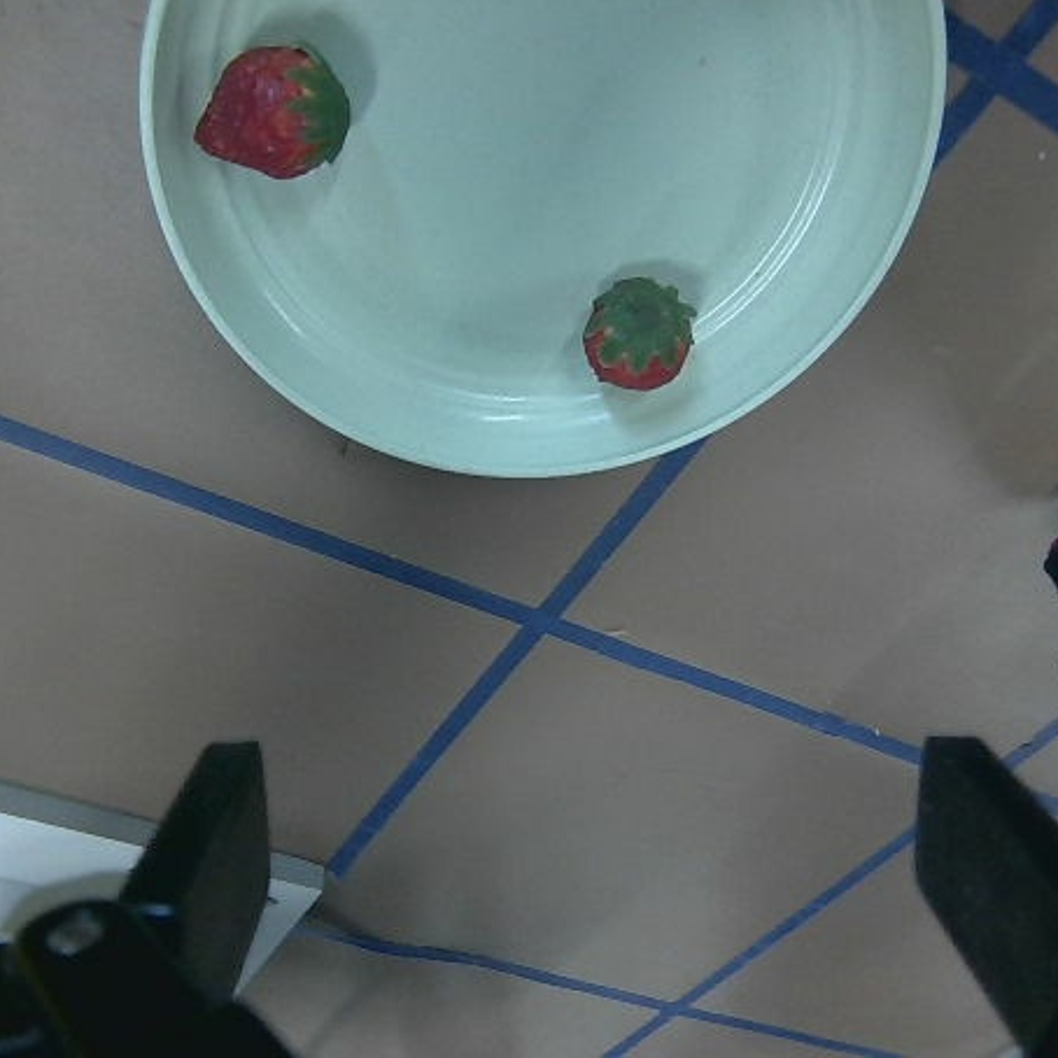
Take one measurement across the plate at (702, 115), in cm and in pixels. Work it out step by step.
Actual span ≈ 19.3 cm
Edge pixels: (157, 207), (917, 207)
Apparent span = 917 - 157 = 760 px
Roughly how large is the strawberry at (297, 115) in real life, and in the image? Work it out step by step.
Actual span ≈ 3.0 cm
Edge pixels: (218, 87), (343, 132)
Apparent span = √((343 - 218)² + (132 - 87)²) = 133 px
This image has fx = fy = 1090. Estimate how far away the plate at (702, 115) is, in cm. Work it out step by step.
Distance = focal length · actual span / apparent span = 1090 · 19.3 / 760 = 27.7 cm
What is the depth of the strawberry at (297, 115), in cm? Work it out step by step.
Distance = focal length · actual span / apparent span = 1090 · 3.0 / 133 = 24.6 cm
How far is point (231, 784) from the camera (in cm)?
12.8
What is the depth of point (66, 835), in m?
0.461
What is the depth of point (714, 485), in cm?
37.4
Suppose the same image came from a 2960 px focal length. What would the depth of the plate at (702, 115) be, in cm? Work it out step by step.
Distance = focal length · actual span / apparent span = 2960 · 19.3 / 760 = 75.2 cm
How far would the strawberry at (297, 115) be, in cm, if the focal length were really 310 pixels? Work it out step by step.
Distance = focal length · actual span / apparent span = 310 · 3.0 / 133 = 7.0 cm
